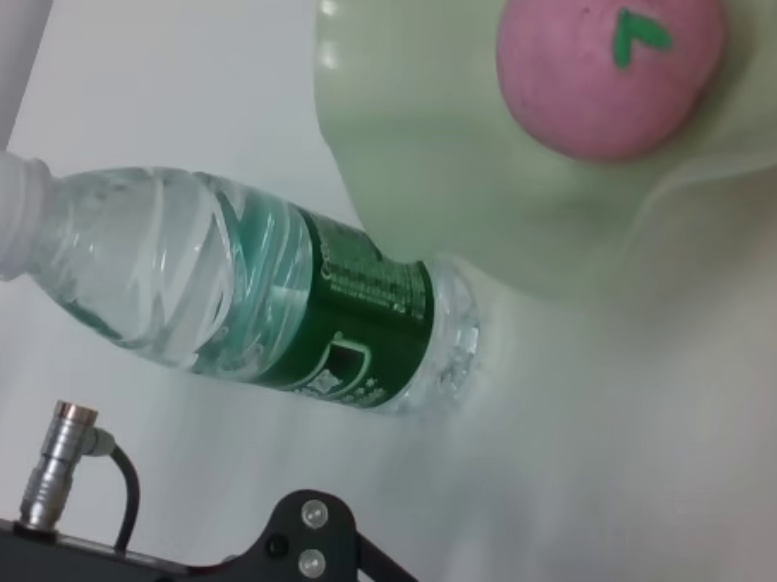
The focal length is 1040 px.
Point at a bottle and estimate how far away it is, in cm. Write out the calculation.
Location: (198, 272)
Opposite edges: (182, 367), (228, 181)
Size in pixels = sqrt((228 - 182)^2 + (367 - 181)^2) = 192 px
Actual size: about 5.7 cm
Distance = focal length * actual size / size in pixels = 1040 * 5.7 / 192 = 30.9 cm
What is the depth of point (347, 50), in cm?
37.5
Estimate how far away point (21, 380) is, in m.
0.628
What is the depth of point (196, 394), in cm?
48.8
